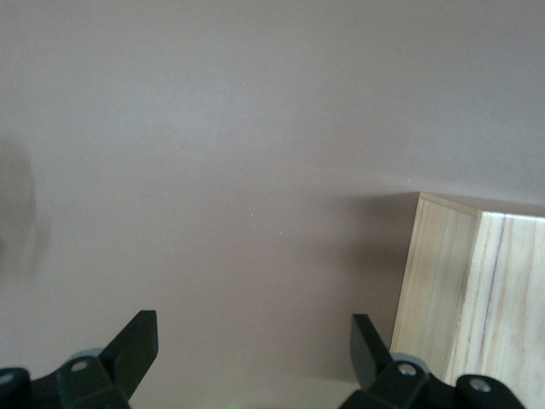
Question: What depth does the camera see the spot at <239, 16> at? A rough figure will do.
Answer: 59 cm

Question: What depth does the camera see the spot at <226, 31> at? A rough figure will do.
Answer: 60 cm

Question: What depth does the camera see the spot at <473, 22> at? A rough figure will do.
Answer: 57 cm

